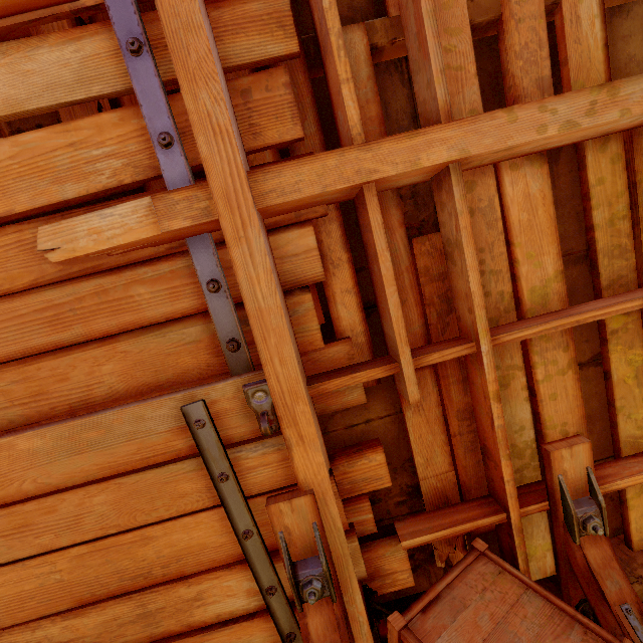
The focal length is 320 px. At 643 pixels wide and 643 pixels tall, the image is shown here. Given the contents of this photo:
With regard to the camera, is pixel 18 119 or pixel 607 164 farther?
pixel 607 164

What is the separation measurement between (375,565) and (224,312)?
1.55 meters

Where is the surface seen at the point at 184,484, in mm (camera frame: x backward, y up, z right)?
(-1299, -660, -554)

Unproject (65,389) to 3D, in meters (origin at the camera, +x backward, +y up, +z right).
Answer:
(-1.48, -0.31, -1.18)

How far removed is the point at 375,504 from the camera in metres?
1.85

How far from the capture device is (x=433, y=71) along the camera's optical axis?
1.21m

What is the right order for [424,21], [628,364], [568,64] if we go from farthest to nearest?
[628,364] → [568,64] → [424,21]

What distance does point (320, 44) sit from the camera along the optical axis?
1.32 metres

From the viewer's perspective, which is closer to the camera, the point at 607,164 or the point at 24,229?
the point at 24,229

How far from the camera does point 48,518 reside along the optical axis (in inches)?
50.5

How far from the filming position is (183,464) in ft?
4.22

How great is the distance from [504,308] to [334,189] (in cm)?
105

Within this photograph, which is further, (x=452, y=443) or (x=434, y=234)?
(x=452, y=443)

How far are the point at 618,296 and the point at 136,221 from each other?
2.15 meters

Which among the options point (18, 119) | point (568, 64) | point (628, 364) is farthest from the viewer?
point (628, 364)

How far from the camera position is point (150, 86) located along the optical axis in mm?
1301

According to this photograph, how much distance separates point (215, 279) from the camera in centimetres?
142

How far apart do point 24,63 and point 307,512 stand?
2118mm

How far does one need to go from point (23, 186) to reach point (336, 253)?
1348 mm

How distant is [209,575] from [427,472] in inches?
44.6

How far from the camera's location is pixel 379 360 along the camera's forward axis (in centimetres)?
151

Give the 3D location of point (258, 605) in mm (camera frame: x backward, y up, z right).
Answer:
(-1404, -1240, -274)

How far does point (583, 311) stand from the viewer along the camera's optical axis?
57.3 inches
